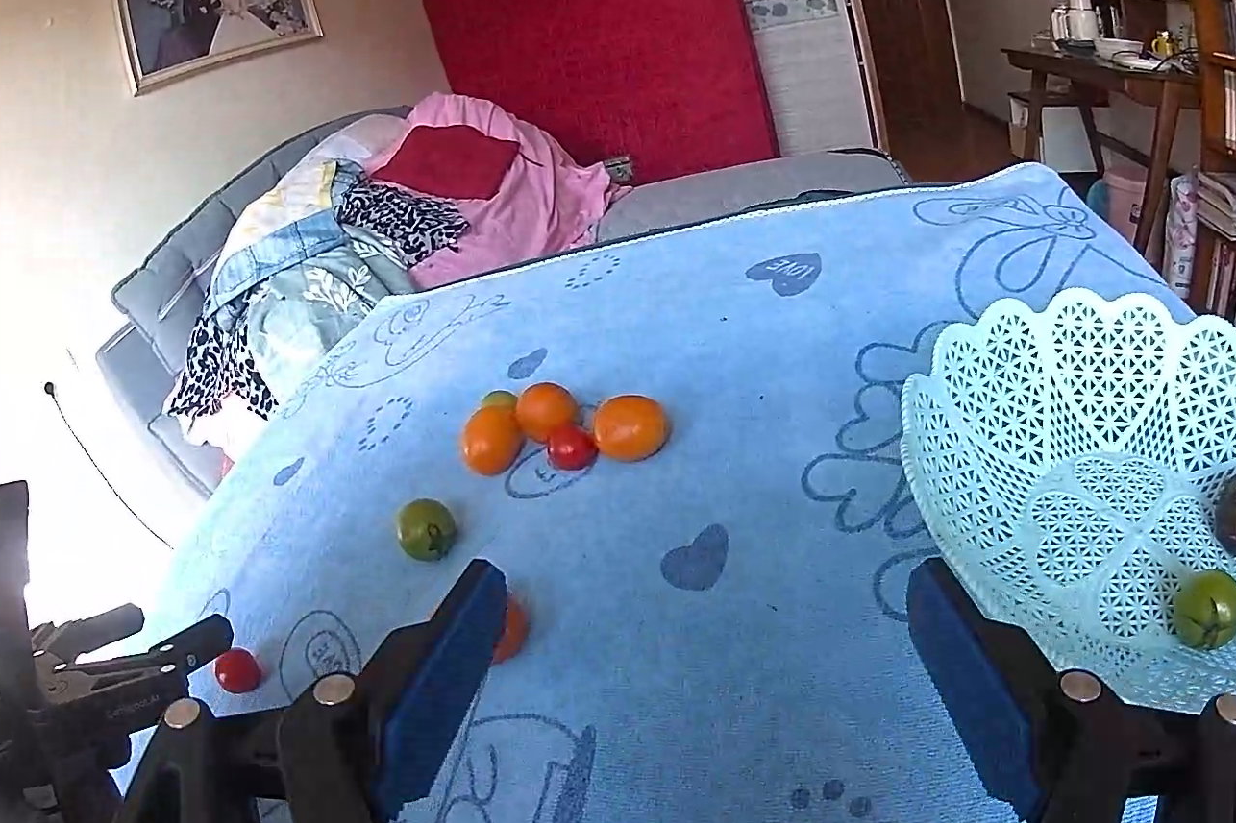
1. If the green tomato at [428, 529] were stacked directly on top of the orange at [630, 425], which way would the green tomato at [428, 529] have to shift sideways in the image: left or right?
right
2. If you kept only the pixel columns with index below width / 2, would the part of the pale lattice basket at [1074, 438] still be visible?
no
